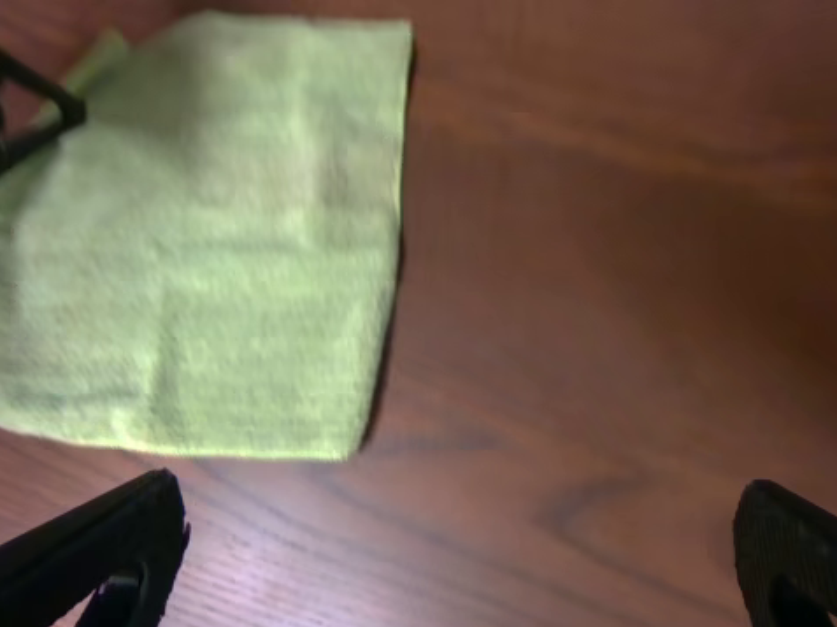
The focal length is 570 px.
[request] In order to align with the cloth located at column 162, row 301, should the arm translate left or right?
[reply] Left.
[request] How much further along its pointing direction must the tool tip go to reach the level of the cloth?
[reply] 26.1 centimeters.
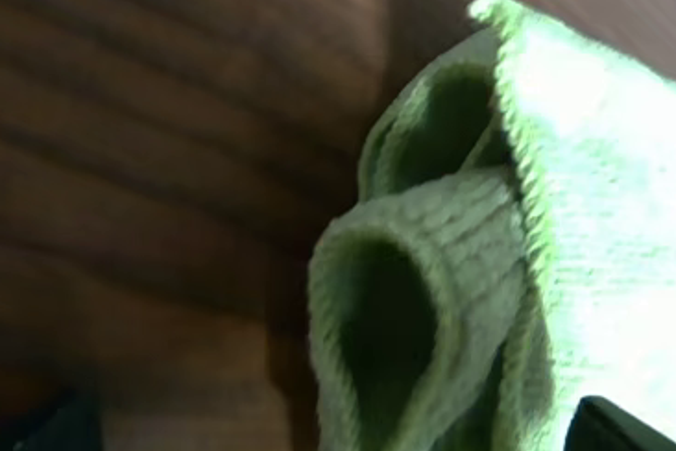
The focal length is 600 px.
[request] In order to align with the cloth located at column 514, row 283, should the arm translate left or right?
[reply] Right.
[request] How much further along its pointing direction must the tool tip go to reach the level of the cloth?
[reply] 1.0 centimeters.
